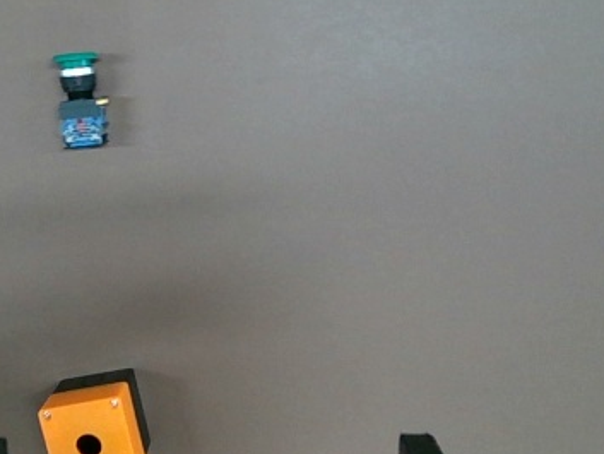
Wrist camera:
the camera and the orange box @ x=91, y=436 less than 0.27 m apart?
nope
What is the distance between the camera and the green-capped button @ x=77, y=103? Round it.
0.53 m
Find the depth of the spot at x=250, y=38. Round it.
0.56 m
Please report the distance between the lens and the spot at x=457, y=252. Round it.
0.60 m
How much distance lies between the spot at x=312, y=365 and the spot at x=250, y=38, point to point? Round it.
0.30 m
How far into the scene is the spot at x=300, y=84, counting from the camera? Round it.
0.57 m
